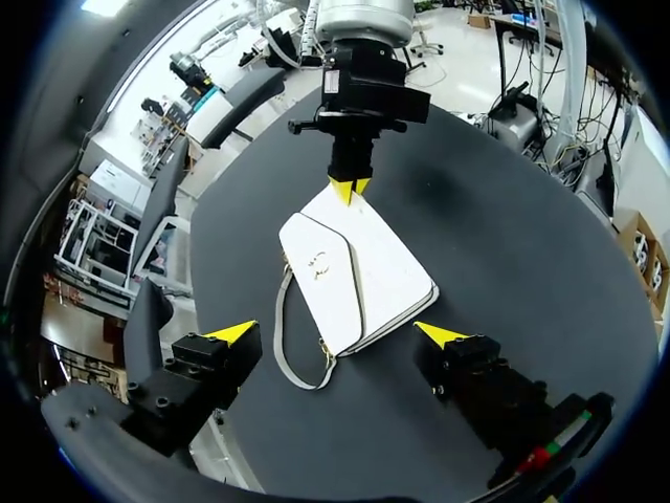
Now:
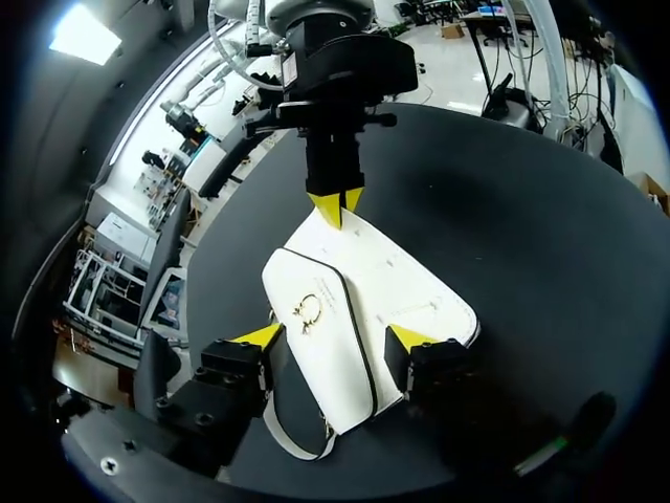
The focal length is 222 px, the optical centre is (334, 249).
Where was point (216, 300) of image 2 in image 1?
[225, 251]
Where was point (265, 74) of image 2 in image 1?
[278, 30]
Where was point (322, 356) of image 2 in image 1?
[331, 301]
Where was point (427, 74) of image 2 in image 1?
[444, 56]
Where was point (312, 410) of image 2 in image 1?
[315, 344]
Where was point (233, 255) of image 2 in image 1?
[244, 211]
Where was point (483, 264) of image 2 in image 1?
[452, 252]
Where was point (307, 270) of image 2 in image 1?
[320, 233]
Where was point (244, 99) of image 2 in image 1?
[253, 51]
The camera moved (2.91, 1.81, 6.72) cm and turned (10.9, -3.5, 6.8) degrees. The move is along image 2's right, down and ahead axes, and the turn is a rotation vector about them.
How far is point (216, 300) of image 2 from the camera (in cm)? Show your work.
In image 1: (225, 251)
Lens distortion: too large to triangulate
Depth ≈ 41.2 cm
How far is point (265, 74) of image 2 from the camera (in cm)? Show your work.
In image 1: (278, 30)
Lens distortion: too large to triangulate
Depth ≈ 299.3 cm
